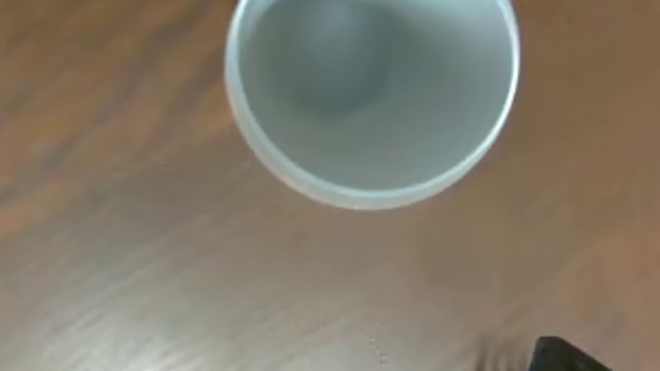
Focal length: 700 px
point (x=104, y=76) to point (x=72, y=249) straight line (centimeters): 6.9
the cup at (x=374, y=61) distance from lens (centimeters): 26.3
